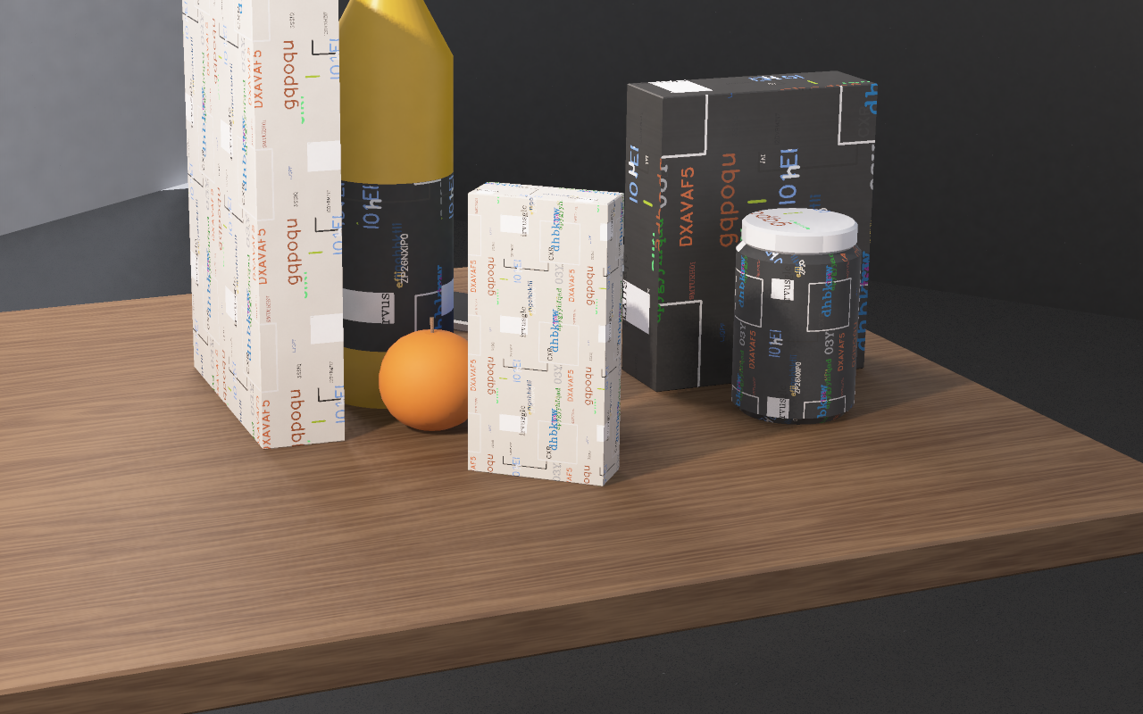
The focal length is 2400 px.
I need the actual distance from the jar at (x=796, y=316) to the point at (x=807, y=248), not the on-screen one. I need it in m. Approx. 0.05 metres
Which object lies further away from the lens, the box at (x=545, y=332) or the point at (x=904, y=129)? The point at (x=904, y=129)
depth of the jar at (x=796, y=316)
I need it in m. Approx. 1.57 metres
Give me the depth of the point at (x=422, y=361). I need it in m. Approx. 1.55 metres
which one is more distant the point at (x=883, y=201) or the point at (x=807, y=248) The point at (x=883, y=201)
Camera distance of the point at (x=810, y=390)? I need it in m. Approx. 1.59 metres
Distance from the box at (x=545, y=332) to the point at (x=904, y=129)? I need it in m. Approx. 3.92 metres
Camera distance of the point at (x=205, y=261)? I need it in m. Approx. 1.64 metres
